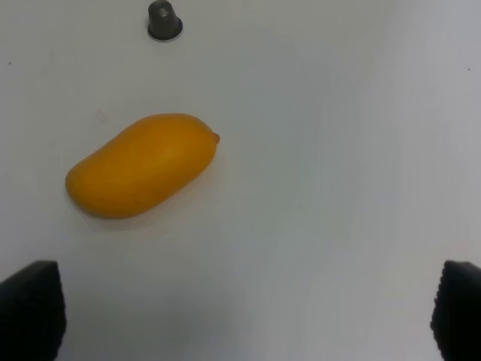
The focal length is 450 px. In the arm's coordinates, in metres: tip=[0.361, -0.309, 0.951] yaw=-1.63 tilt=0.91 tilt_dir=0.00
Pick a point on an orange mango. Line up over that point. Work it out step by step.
Orange mango: at (141, 165)
Where the gripper would land: below the picture
Error right in the picture ~ -0.089 m
Error up in the picture ~ 0.147 m
Picture right, in the arm's axes = (cos(yaw), sin(yaw)) = (cos(-1.63), sin(-1.63)) = (-0.059, -0.998)
Picture up, in the arm's axes = (-sin(yaw), cos(yaw)) = (0.998, -0.059)
Move = error right * picture right + error up * picture up = -0.089 * (-0.059, -0.998) + 0.147 * (0.998, -0.059) = (0.152, 0.080) m
Target = tip + move = (0.361, -0.309) + (0.152, 0.080) = (0.513, -0.229) m
Distance to move = sqrt(0.152**2 + 0.080**2) = 0.172 m
Already lined up (within 0.02 m)? 0.172 >= 0.02, so no
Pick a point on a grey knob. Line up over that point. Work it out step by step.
Grey knob: at (164, 19)
Where the gripper would land: below the picture
Error right in the picture ~ -0.087 m
Error up in the picture ~ 0.324 m
Picture right, in the arm's axes = (cos(yaw), sin(yaw)) = (cos(-1.63), sin(-1.63)) = (-0.059, -0.998)
Picture up, in the arm's axes = (-sin(yaw), cos(yaw)) = (0.998, -0.059)
Move = error right * picture right + error up * picture up = -0.087 * (-0.059, -0.998) + 0.324 * (0.998, -0.059) = (0.328, 0.068) m
Target = tip + move = (0.361, -0.309) + (0.328, 0.068) = (0.689, -0.241) m
Distance to move = sqrt(0.328**2 + 0.068**2) = 0.335 m
Already lined up (within 0.02 m)? 0.335 >= 0.02, so no
